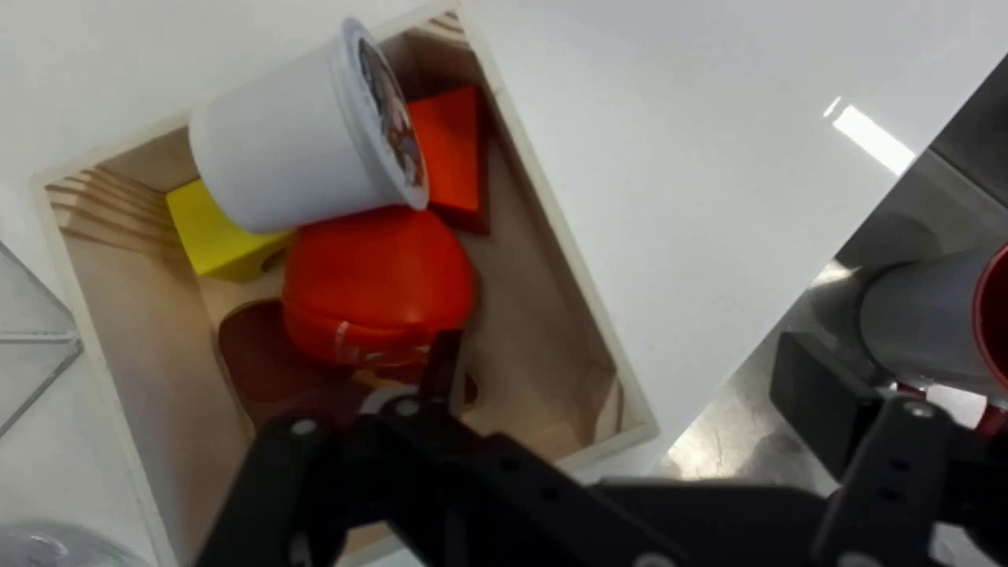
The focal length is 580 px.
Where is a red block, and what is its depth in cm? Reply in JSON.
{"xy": [453, 150], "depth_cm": 17.5}
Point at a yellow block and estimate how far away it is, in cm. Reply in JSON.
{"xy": [225, 240], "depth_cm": 18.4}
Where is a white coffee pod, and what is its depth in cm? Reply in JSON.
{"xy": [292, 142], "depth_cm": 13.6}
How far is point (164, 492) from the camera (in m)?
0.153
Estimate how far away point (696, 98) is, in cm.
21.9
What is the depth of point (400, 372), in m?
0.185
